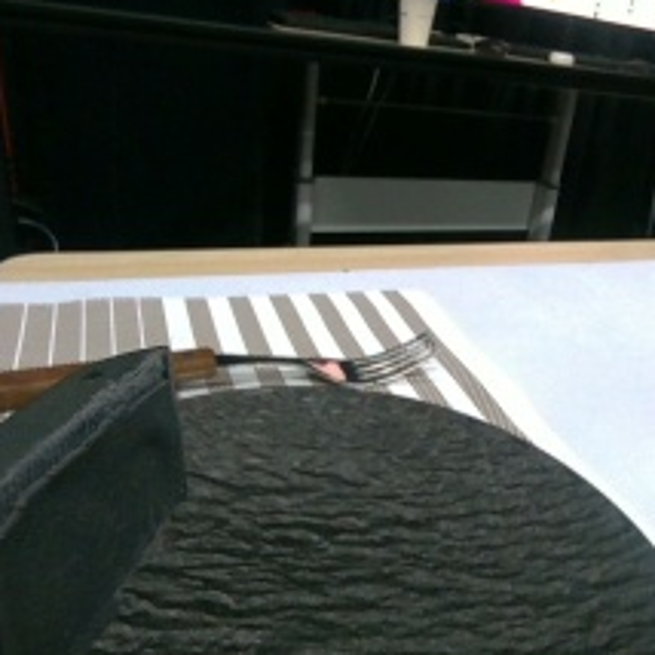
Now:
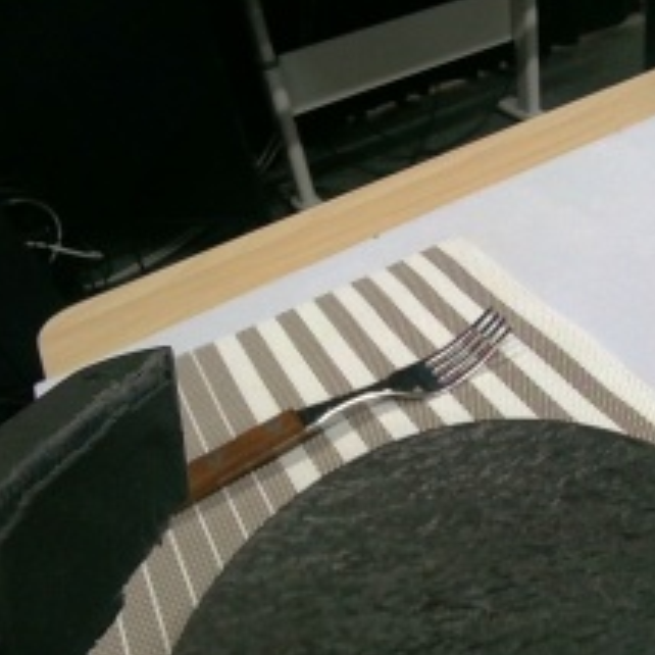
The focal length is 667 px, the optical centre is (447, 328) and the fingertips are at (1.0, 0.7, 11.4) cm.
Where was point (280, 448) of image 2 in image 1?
[185, 376]
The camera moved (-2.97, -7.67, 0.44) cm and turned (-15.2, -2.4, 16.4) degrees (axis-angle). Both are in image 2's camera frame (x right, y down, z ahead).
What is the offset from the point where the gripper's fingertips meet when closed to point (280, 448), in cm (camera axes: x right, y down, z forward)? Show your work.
Same point in image 1: (185, 376)
Lens distortion: small
Without the rotation = (185, 376) rotated by (15.2, 2.4, -16.4) degrees = (215, 268)
Shift in y = 268 − 448 = -180 px
Pixels from centre = 268 − 328 = -60 px
Depth = (focal length × move down − pixels from centre × move ahead) / shift = (667 × (-7.67) − (-60) × 0.44) / (-180) = (-5115.89 − (-26.4)) / (-180) = -5089.49 / (-180) = 28.3 cm
Right of the camera = (x − centre x) × depth / focal length = (280 − 447) × 28.3 / 667 = -7.1 cm
Down from the camera = (y − centre y) × depth / focal length = (448 − 328) × 28.3 / 667 = 5.1 cm
Offset = (right, down, depth) − fingertips = (-7.1, 5.1, 28.3) − (1.0, 0.7, 11.4) = (-8.1, 4.4, 16.9) cm
Would closing now pinch that exact spot? no
